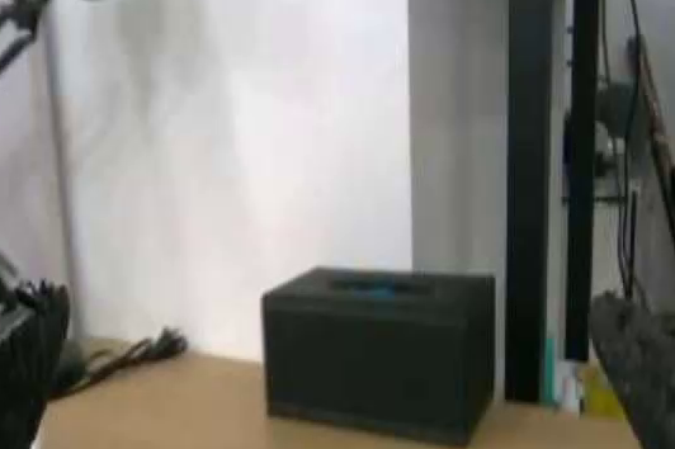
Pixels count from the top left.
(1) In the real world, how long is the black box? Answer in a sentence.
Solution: That's around 22.1 centimeters.
